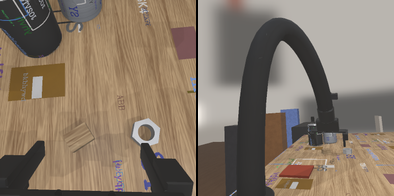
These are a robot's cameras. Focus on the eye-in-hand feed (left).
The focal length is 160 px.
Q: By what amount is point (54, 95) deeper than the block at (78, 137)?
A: 1.5 inches
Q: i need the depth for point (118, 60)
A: 9.8 inches
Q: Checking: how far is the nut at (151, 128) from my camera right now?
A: 7.9 inches
